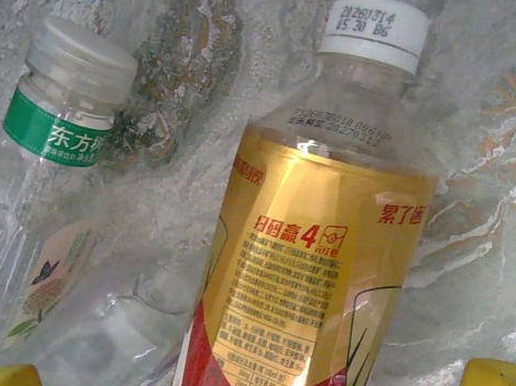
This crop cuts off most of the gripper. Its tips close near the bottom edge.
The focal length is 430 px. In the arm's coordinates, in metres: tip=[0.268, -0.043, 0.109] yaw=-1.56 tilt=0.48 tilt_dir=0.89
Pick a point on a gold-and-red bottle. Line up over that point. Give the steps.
Gold-and-red bottle: at (313, 288)
Going straight down, the gripper lands at: (292, 330)
Offset right in the picture ~ 0.006 m
Offset up in the picture ~ 0.013 m
Picture right, in the arm's axes = (cos(yaw), sin(yaw)) = (cos(-1.56), sin(-1.56)) = (0.011, -1.000)
Picture up, in the arm's axes = (-sin(yaw), cos(yaw)) = (1.000, 0.011)
Move = offset right * picture right + offset up * picture up = 0.006 * (0.011, -1.000) + 0.013 * (1.000, 0.011) = (0.013, -0.006) m
New position = tip + move = (0.268, -0.043) + (0.013, -0.006) = (0.281, -0.049) m
Distance to move = sqrt(0.013**2 + (-0.006)**2) = 0.014 m
Lined up already (within 0.02 m)? 0.014 < 0.02, so yes
